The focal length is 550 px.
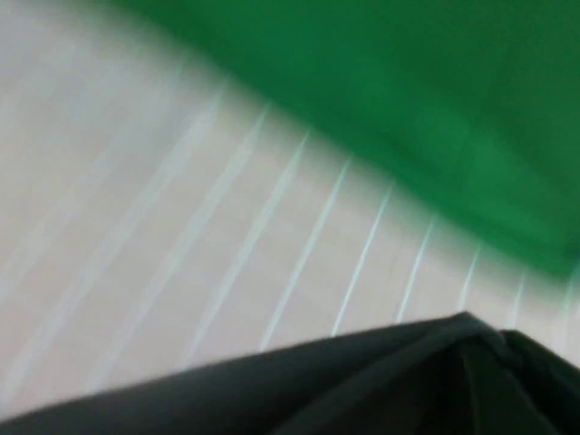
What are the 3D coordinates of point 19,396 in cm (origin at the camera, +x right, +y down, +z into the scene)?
(-18.7, 12.3, 37.5)

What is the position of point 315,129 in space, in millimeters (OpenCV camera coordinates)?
(25, -87, 545)

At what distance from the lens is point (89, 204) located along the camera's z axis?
0.47m

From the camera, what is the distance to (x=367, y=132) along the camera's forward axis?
521mm

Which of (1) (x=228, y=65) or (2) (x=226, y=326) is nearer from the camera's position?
(2) (x=226, y=326)

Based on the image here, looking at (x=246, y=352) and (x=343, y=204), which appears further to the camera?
(x=343, y=204)

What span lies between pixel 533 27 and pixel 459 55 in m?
0.06

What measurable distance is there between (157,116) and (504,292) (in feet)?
1.22

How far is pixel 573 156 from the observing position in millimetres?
453

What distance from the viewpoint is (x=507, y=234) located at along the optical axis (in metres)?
0.53

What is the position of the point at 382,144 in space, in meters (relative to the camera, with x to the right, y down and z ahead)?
(0.088, -0.070, 0.524)

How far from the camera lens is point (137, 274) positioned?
0.44m

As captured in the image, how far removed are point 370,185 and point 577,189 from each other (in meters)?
0.18

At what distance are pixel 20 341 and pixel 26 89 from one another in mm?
246

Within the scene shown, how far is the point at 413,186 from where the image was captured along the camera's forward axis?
0.54 m

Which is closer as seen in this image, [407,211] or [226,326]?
[226,326]

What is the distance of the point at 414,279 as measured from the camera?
0.51 meters

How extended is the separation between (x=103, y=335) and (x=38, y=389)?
56mm

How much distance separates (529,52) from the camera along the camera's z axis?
0.41 metres

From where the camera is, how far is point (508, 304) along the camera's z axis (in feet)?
1.70

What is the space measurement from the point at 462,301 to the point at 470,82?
195 millimetres
